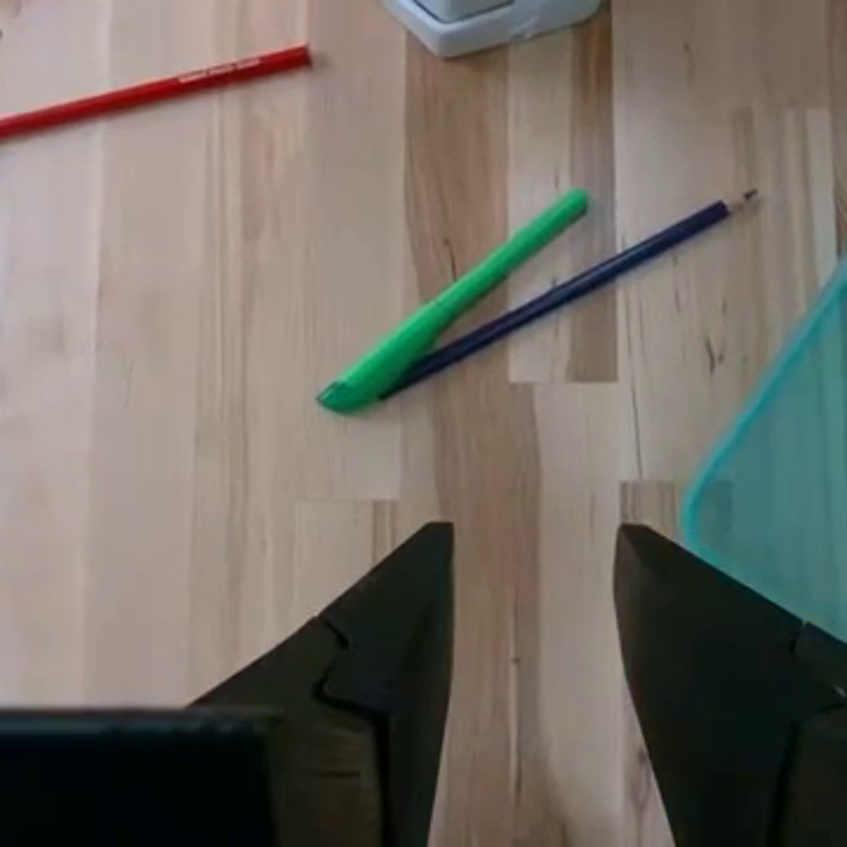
- In which direction, rightward or leftward from the camera, would a sideways sweep of the red pencil near 288,59 bring it into contact with the dark pencil near 704,219?
- rightward
- Which direction, left or right, would the dark pencil near 704,219 need to go to end up on the other side of the red pencil near 288,59 as seen by the camera?
- left
